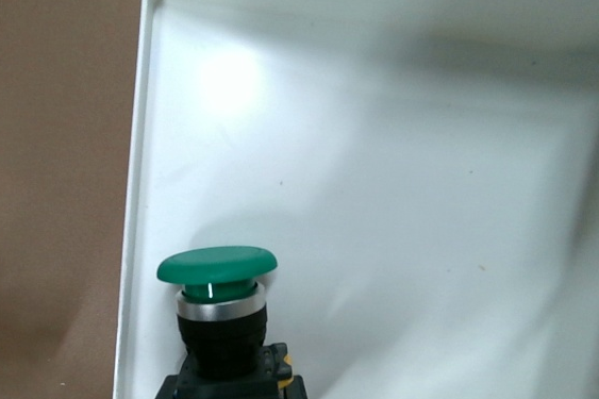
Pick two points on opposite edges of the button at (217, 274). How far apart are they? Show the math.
Physical size ≈ 3.9 cm
Endpoints: (159, 278), (269, 271)
Size in pixels = sqrt((269 - 159)^2 + (278 - 271)^2) = 110 px
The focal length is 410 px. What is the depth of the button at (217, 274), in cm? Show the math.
Distance from the camera = focal length * physical size / size in pixels = 410 * 3.9 / 110 = 14.5 cm
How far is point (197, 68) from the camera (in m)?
0.209
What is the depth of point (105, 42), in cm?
22.2
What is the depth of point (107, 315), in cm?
23.9
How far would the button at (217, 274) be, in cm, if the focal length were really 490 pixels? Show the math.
Distance from the camera = focal length * physical size / size in pixels = 490 * 3.9 / 110 = 17.4 cm
